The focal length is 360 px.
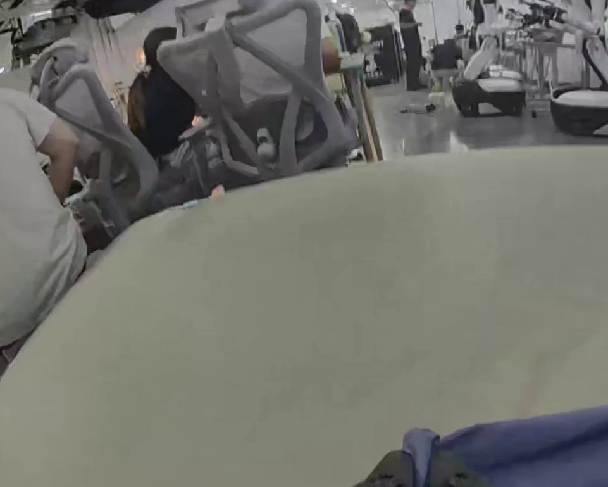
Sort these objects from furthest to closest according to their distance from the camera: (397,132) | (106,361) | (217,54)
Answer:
(397,132)
(217,54)
(106,361)

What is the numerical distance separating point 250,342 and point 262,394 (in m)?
0.08

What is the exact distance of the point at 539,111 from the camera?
9.240 feet

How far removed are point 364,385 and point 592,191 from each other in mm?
505

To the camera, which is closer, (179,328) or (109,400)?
(109,400)

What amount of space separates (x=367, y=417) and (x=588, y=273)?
292mm

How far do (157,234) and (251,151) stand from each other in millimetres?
484

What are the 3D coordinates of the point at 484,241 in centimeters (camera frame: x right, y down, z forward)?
(23.0, -0.7, 42.4)

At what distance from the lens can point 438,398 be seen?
253 millimetres

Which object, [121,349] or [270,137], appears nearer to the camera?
[121,349]

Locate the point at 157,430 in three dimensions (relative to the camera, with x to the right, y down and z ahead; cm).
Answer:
(-16.2, 17.8, 32.4)

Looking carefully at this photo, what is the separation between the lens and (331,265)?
1.584 feet

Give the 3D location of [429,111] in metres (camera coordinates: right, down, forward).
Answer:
(1.340, -1.566, 3.836)

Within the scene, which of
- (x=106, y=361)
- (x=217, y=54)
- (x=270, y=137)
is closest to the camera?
(x=106, y=361)

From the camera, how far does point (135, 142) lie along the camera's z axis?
1239 millimetres

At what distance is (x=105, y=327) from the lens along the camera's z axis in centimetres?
56.6

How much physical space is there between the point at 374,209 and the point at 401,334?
306 millimetres

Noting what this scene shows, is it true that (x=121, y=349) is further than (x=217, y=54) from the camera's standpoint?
No

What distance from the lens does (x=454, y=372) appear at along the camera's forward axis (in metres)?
0.27

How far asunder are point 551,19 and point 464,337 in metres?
2.86

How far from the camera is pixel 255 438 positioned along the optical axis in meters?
0.28

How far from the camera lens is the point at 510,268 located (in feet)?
1.18

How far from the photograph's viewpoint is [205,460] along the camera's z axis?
0.28 metres
